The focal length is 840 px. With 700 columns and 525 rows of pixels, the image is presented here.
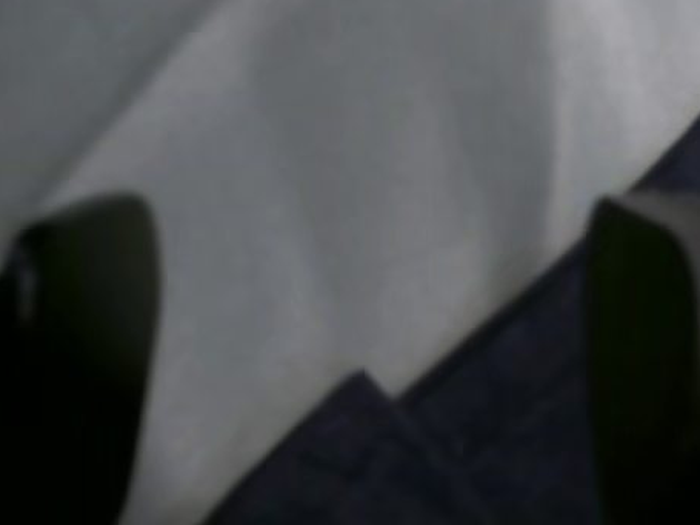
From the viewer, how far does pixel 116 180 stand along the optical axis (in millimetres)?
236

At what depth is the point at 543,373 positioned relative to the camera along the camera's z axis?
233mm

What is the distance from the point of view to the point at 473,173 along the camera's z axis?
24.4cm

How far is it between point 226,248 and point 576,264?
0.328ft

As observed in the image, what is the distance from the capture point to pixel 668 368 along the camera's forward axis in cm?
8.2

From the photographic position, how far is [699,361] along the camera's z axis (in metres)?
0.08

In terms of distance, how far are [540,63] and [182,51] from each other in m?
0.10

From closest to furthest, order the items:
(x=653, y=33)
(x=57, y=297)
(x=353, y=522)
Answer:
(x=57, y=297) → (x=353, y=522) → (x=653, y=33)

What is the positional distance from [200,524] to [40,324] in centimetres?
15.3

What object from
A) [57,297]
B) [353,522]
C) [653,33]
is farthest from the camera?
[653,33]

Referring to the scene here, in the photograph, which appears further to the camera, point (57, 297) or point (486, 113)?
point (486, 113)

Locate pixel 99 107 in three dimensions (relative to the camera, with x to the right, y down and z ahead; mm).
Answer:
(-70, -43, 240)

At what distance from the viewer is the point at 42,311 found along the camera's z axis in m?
0.08

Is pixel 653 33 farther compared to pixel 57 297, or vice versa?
pixel 653 33

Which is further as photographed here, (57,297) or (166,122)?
(166,122)

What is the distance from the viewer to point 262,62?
24.6 cm

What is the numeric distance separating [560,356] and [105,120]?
14.4 cm

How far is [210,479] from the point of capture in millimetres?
224

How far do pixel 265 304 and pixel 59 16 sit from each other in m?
0.10

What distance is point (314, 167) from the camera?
0.24 metres

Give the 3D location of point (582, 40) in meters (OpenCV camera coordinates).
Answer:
(0.071, -0.067, 0.254)

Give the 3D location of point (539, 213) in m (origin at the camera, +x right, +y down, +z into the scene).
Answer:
(0.055, -0.014, 0.243)

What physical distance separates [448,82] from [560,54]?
1.42 inches
